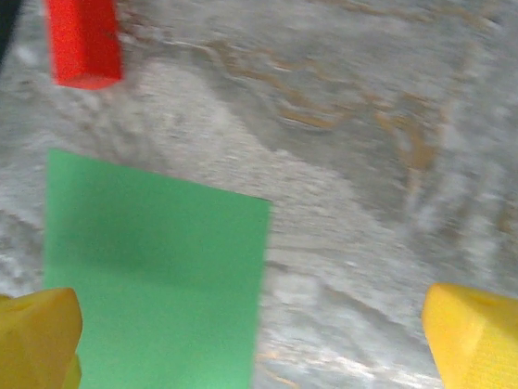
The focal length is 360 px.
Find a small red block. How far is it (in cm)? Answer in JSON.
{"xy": [83, 29], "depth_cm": 20.4}
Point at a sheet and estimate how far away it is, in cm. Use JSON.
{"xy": [156, 268], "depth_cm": 21.9}
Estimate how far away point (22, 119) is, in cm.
29.3
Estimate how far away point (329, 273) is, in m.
0.16
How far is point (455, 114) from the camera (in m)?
0.13
